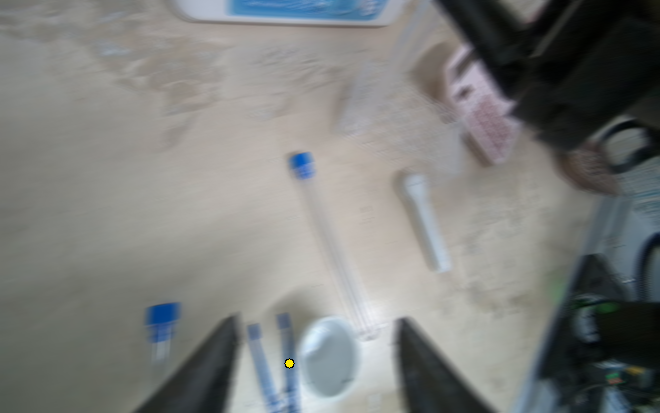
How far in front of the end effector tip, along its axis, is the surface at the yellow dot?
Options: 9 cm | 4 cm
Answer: 4 cm
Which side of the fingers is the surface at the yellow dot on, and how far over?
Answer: left by 2 cm
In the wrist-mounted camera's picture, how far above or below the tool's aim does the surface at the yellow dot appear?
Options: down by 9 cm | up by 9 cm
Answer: down by 9 cm
